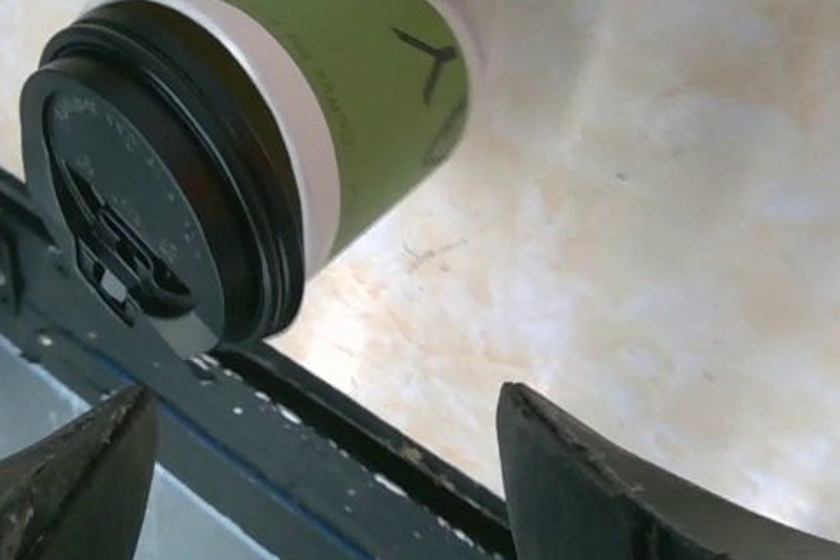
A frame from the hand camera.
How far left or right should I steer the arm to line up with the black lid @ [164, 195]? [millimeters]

Left 35 millimeters.

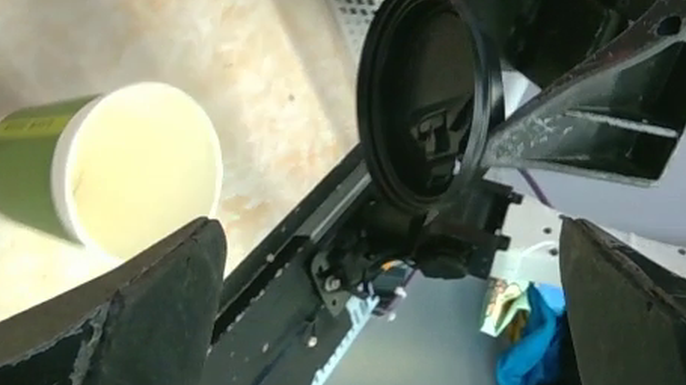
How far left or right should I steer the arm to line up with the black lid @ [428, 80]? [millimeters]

Right 16 millimeters.

